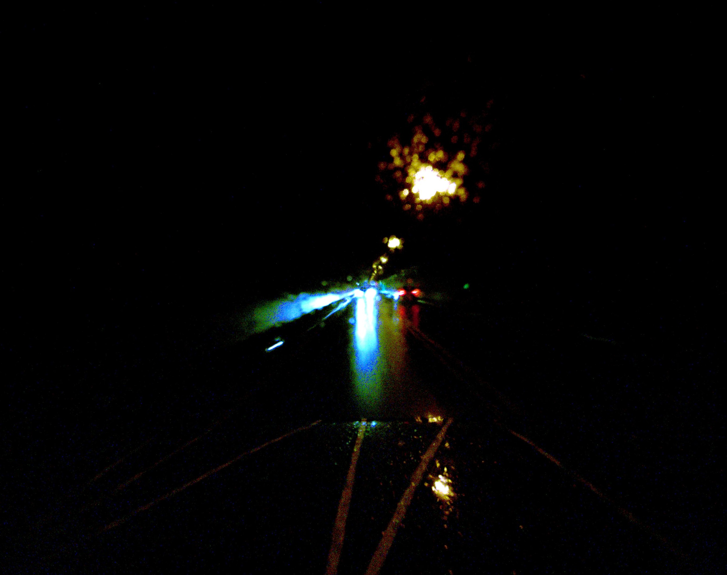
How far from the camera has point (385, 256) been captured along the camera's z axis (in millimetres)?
27939

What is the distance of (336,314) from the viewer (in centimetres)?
1563

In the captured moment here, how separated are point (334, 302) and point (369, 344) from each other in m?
18.7

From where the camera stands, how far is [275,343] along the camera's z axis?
287 inches

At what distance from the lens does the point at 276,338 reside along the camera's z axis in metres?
8.01

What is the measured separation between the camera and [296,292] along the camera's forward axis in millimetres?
12762

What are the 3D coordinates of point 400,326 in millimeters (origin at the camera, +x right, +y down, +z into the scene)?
(1450, 1461, 10251)

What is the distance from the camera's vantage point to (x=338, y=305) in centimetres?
2177

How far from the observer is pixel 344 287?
39754 mm

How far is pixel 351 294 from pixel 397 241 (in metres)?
32.4

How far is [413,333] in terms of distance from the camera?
8975 millimetres

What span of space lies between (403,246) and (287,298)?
14.3 meters

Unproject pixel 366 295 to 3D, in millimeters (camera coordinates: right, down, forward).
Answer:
(163, 695, 37233)

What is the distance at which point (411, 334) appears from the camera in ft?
28.4

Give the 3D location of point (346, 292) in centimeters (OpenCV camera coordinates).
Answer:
(-308, 33, 4186)
